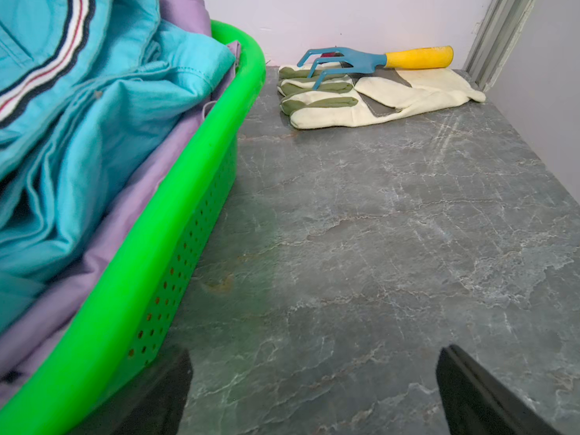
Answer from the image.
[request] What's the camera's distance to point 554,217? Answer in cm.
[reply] 21.1 centimeters.
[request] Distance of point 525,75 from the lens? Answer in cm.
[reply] 32.1 centimeters.
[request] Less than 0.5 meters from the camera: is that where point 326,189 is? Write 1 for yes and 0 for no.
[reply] 1
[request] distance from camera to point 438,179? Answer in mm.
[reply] 238 millimeters.
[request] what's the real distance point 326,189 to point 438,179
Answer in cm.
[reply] 10.8 centimeters.
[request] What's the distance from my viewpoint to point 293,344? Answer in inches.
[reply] 6.3 inches.
